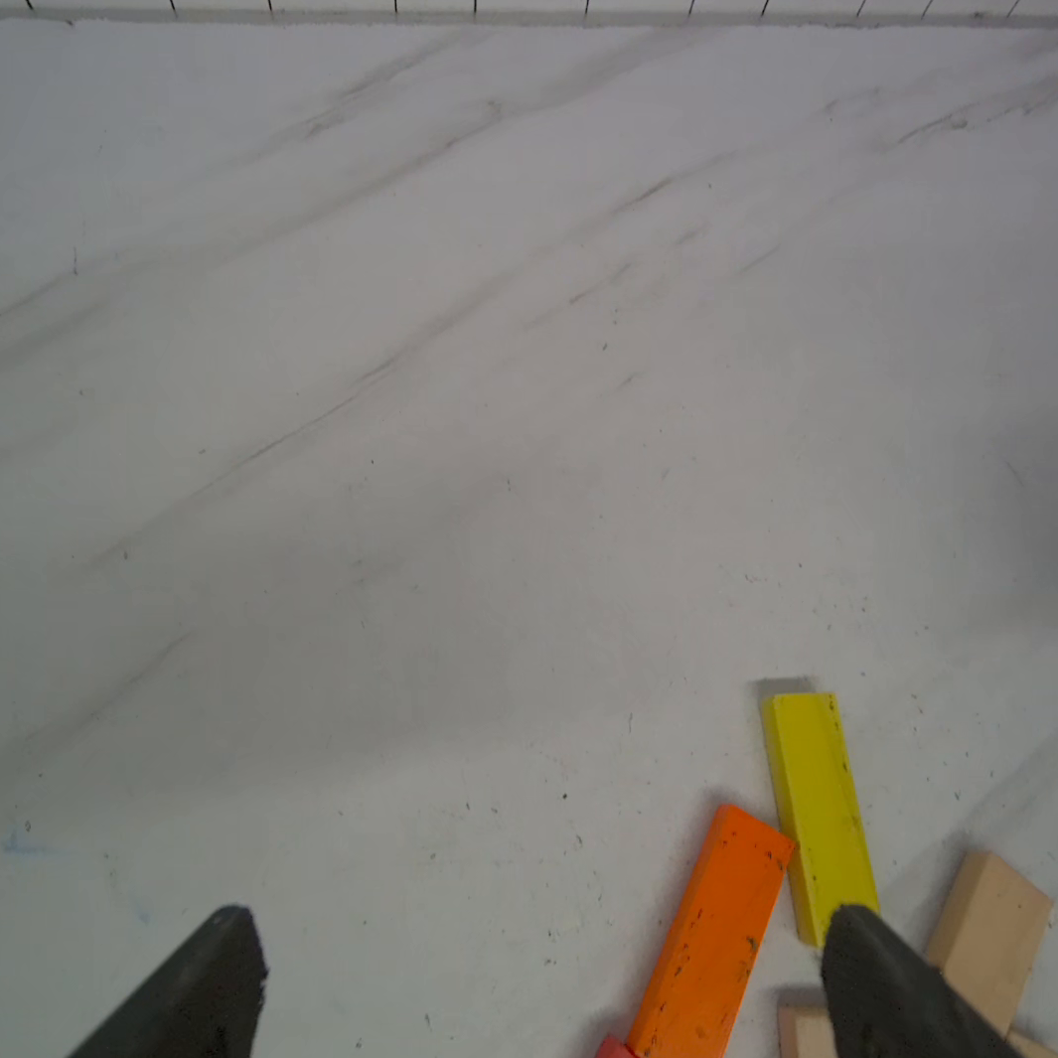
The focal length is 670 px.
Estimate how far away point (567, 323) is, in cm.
34.4
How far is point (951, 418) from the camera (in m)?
0.358
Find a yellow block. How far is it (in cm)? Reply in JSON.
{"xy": [818, 816], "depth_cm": 26.5}
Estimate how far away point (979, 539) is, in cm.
33.5
